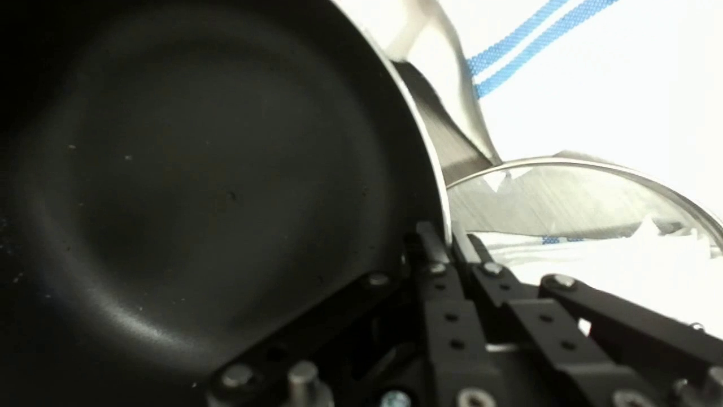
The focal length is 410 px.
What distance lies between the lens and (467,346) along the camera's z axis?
90mm

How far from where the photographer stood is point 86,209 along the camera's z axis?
246mm

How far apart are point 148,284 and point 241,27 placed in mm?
160

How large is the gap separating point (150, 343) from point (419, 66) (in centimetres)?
21.9

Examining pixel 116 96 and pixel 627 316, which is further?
pixel 116 96

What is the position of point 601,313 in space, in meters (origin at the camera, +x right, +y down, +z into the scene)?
(0.062, 0.028, 0.108)

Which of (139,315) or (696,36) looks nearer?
(696,36)

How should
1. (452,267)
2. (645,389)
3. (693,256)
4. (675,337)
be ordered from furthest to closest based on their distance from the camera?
(693,256) > (452,267) > (675,337) > (645,389)

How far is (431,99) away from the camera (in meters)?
0.241

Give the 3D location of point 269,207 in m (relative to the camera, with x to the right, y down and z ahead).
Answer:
(-0.054, 0.001, 0.243)

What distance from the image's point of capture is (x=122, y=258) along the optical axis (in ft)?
0.824

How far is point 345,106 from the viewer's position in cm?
21.4

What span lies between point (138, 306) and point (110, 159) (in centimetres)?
8.9

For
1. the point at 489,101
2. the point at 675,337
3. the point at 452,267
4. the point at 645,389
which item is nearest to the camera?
the point at 645,389

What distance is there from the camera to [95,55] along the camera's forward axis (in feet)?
0.724

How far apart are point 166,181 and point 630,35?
10.39 inches

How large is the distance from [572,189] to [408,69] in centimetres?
12.0

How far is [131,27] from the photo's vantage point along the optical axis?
21.5 cm

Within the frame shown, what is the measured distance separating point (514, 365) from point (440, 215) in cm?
7.0

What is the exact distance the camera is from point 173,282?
0.253 m

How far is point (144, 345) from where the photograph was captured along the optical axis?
24.4cm

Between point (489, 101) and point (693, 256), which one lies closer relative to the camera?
point (489, 101)

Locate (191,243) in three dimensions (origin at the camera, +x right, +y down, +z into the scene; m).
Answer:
(-0.103, 0.023, 0.250)
